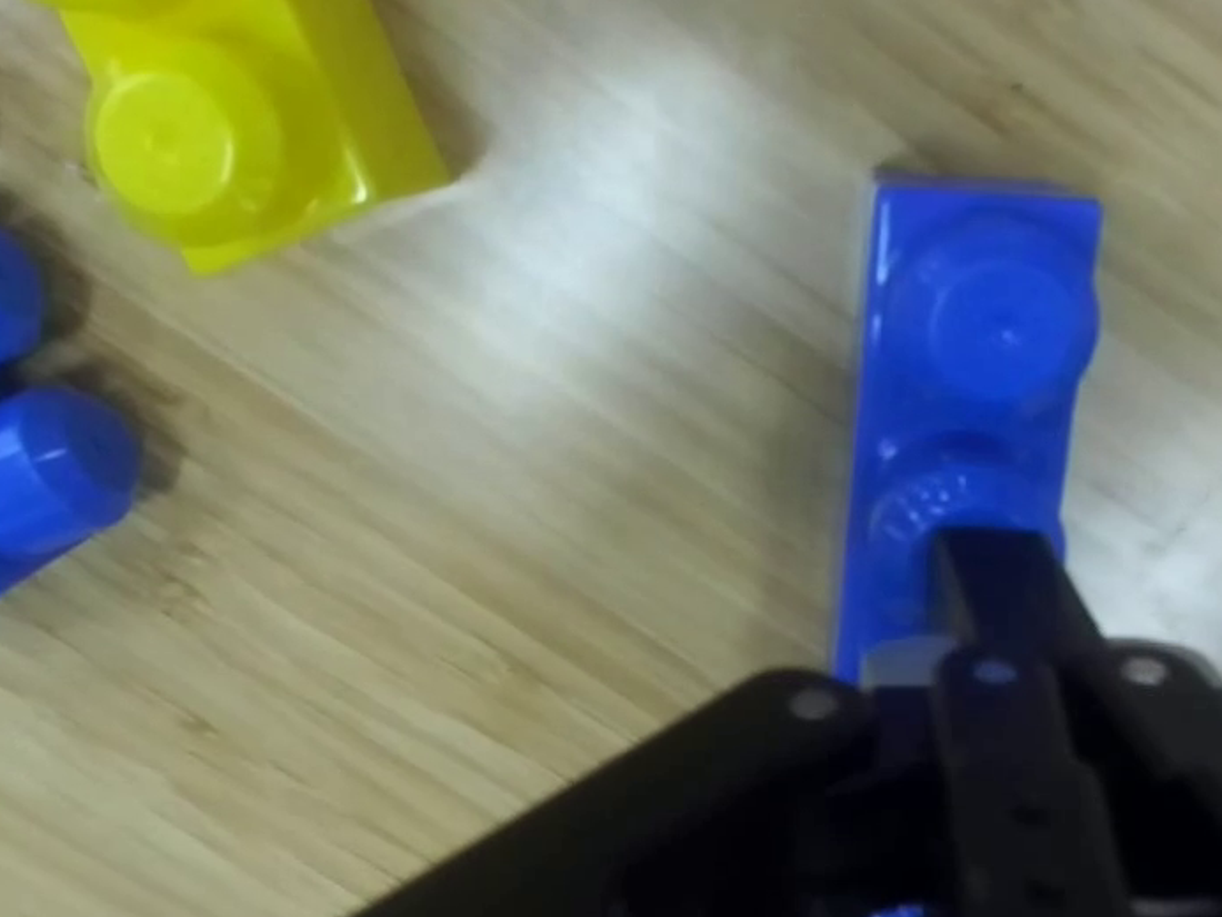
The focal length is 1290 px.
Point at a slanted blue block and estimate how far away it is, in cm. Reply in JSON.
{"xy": [984, 250], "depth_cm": 16.1}
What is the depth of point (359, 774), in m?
0.251
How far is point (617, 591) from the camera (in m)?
0.238
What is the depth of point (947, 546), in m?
0.162
